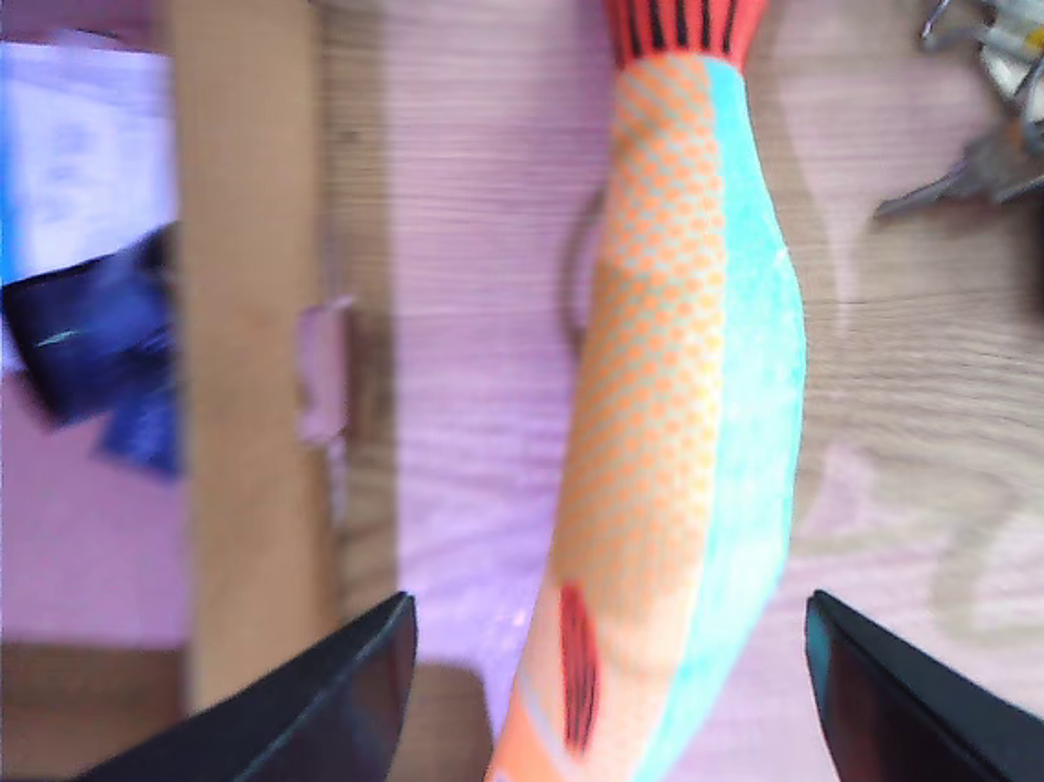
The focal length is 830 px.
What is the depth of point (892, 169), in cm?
21.0
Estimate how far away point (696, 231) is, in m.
0.172
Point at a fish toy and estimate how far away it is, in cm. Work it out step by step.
Pixel: (669, 460)
Opposite edges: (571, 426), (797, 462)
Apparent size = sqrt((797 - 571)^2 + (462 - 426)^2) = 229 px
Physical size: about 4.9 cm
Distance = focal length * physical size / apparent size = 830 * 4.9 / 229 = 17.8 cm
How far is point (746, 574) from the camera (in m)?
0.172
